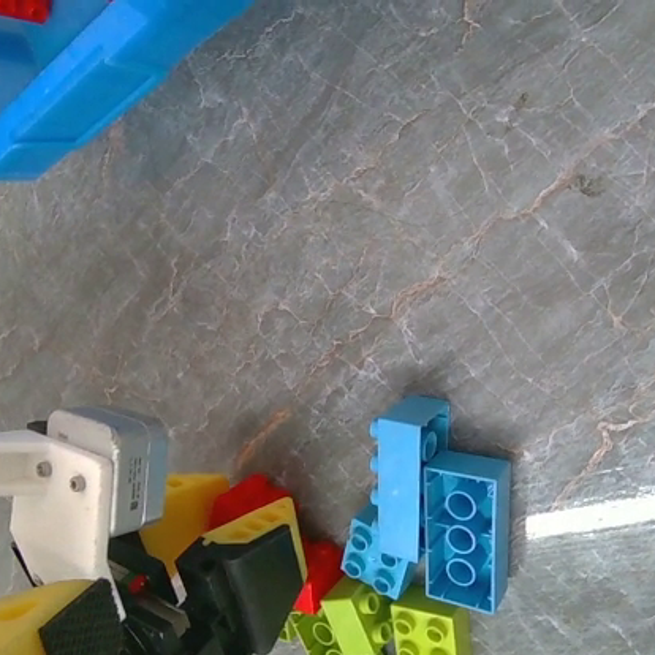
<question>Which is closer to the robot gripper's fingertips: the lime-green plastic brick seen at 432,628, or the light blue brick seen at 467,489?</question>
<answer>The light blue brick</answer>
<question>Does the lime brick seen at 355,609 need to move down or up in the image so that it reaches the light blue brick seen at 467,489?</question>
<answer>Up</answer>
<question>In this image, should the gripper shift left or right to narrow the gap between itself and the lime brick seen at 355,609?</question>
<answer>Left</answer>
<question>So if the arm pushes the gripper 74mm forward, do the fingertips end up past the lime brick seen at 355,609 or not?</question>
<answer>No</answer>
